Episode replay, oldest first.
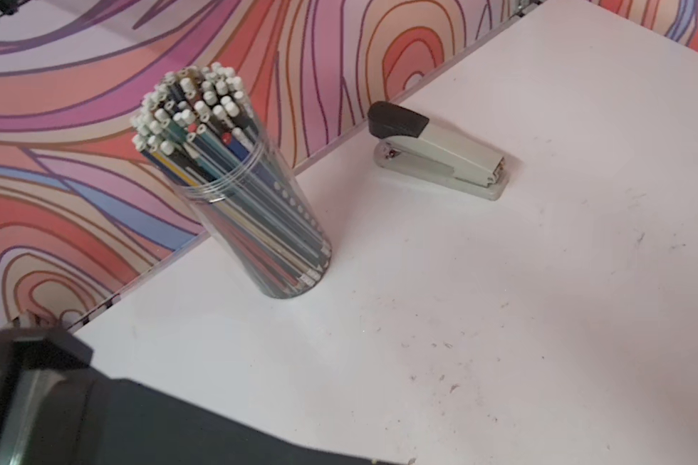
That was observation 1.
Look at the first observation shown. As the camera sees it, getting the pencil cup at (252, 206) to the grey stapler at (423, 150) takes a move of 13.8 cm to the right, 6.7 cm up and 9.4 cm forward.
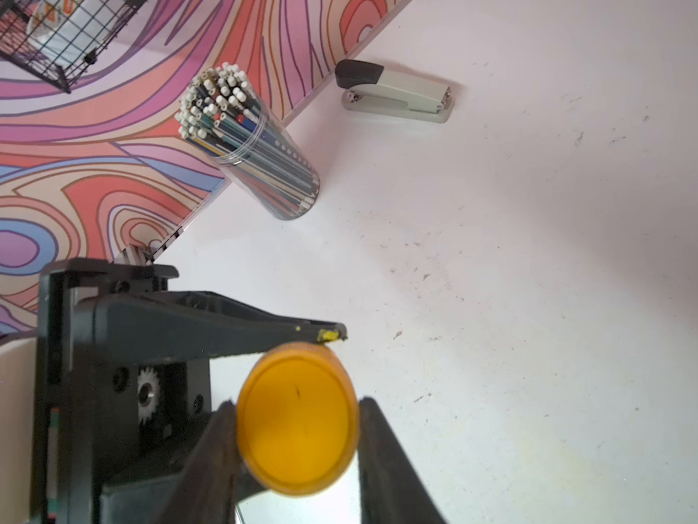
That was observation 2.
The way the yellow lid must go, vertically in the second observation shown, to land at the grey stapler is up.
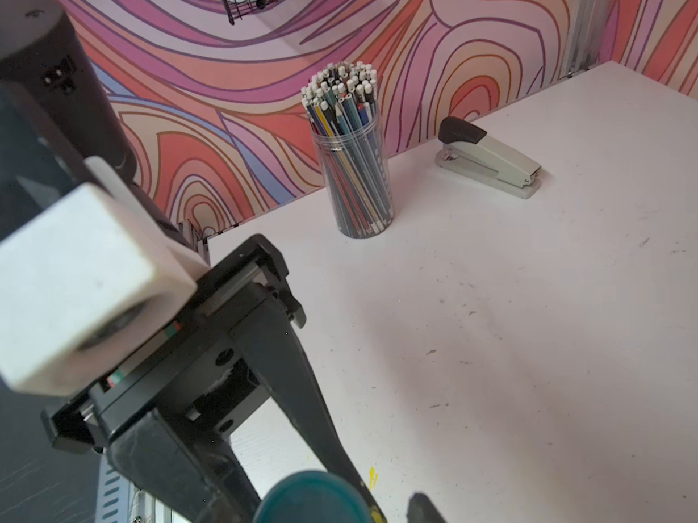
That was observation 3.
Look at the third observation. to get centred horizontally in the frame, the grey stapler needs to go left.
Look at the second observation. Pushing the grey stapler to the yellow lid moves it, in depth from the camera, closer
